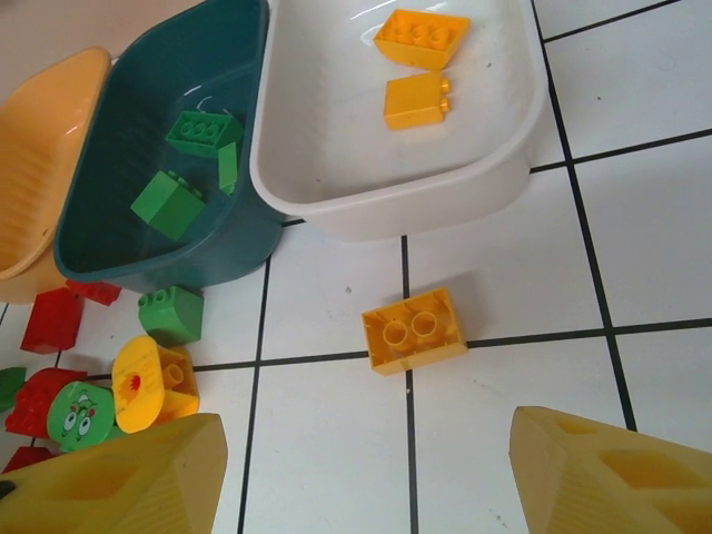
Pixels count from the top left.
**Question:** What's the range from the camera to the yellow lego seen at 414,330?
A: 379 mm
B: 225 mm
C: 79 mm
D: 133 mm
**Answer:** B

**Question:** What's the range from the camera to the spot at pixel 458,159?
A: 183 mm
B: 277 mm
C: 121 mm
D: 419 mm
**Answer:** B

**Question:** What's the range from the camera to the spot at pixel 409,322?
A: 232 mm
B: 148 mm
C: 95 mm
**Answer:** A

**Question:** What's the range from the camera to the spot at pixel 19,444?
A: 337 mm
B: 90 mm
C: 174 mm
**Answer:** A

**Question:** What's the range from the camera to the spot at pixel 576,108?
A: 136 mm
B: 503 mm
C: 262 mm
**Answer:** C

**Question:** What's the range from the camera to the spot at pixel 141,251?
A: 766 mm
B: 359 mm
**Answer:** B

